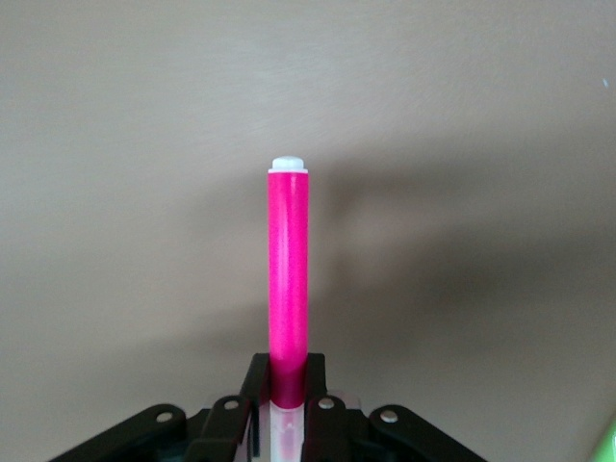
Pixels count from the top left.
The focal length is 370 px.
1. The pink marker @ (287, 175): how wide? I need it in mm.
14 millimeters
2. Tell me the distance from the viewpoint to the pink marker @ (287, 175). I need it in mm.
130 millimeters
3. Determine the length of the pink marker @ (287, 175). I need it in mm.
96 millimeters
